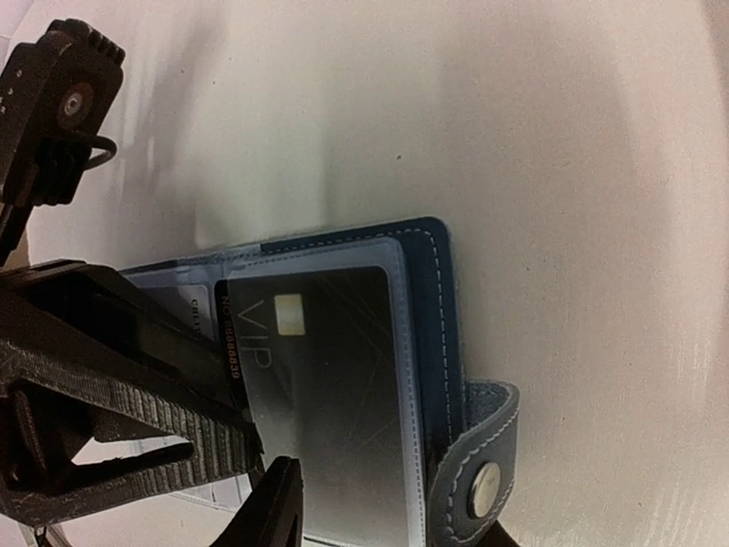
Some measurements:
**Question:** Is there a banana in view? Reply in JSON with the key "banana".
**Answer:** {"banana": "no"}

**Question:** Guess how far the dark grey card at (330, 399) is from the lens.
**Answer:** approx. 98 mm

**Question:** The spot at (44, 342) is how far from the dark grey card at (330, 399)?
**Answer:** approx. 73 mm

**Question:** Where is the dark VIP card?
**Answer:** The dark VIP card is in a clear pocket of the blue card holder.

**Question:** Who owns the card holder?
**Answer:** I can't tell from the photo who owns the card holder.

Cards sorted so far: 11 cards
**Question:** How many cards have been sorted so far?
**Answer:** So far, 11 cards have been sorted.

